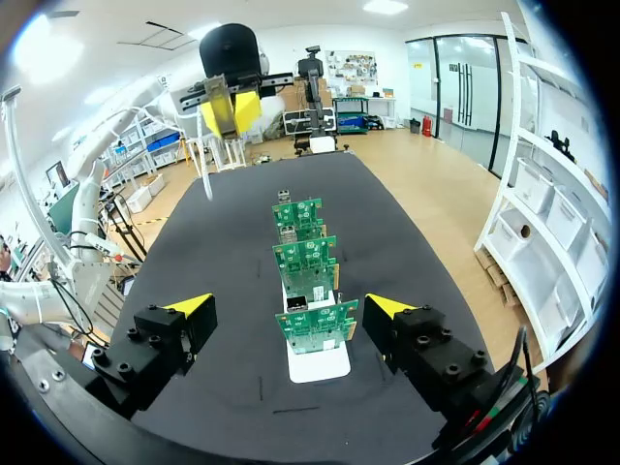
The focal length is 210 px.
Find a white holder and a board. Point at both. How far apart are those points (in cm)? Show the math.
White holder: at (322, 365), depth ~ 22.0 cm
Board: at (297, 215), depth ~ 27.3 cm
Difference in the image plane ~ 19.7 cm
Depth difference = 27.3 - 22.0 = 5.3 cm
Total distance = sqrt(difference in the image plane**2 + depth difference**2) = sqrt(19.7**2 + 5.3**2) = 20.4 cm
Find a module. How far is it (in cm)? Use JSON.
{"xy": [315, 329], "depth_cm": 16.9}
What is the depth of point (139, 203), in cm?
239.4
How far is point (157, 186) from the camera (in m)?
2.799
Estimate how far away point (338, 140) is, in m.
3.201
